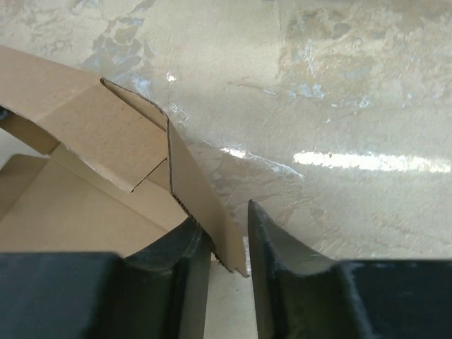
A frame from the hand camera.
**I need to know whether the cardboard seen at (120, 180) is less than 10 cm from the hand's fingertips.**
yes

